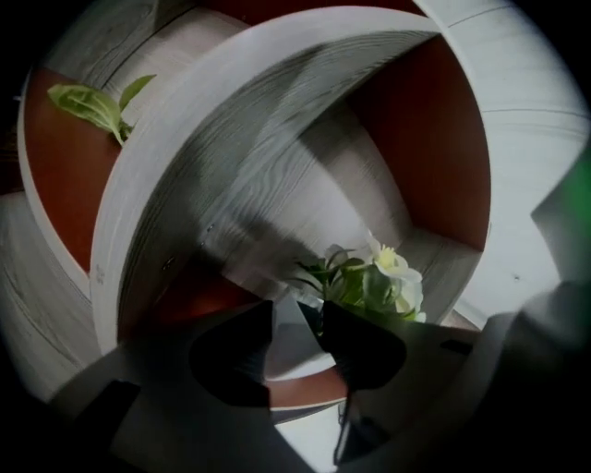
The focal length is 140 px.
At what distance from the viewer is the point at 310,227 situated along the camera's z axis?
0.565 feet

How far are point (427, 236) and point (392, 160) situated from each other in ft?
0.465

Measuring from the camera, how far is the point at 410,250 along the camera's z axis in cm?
19.8

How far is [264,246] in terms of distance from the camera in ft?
0.538

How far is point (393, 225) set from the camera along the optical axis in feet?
0.696

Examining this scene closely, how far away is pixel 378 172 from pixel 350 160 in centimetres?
4.9

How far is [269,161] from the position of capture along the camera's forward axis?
0.133 metres

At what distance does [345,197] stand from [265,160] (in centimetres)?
10.7

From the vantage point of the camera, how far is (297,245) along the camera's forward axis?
0.575ft

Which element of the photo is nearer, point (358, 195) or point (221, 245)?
point (221, 245)

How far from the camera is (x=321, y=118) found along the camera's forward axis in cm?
12.9

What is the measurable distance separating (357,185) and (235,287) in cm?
20.9

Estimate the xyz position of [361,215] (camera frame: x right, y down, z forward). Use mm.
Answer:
(92, -29, 187)

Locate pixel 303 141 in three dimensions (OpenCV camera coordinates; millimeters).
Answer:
(7, -102, 135)

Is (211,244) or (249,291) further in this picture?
(249,291)

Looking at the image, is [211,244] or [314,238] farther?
[314,238]

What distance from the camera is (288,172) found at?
143 millimetres
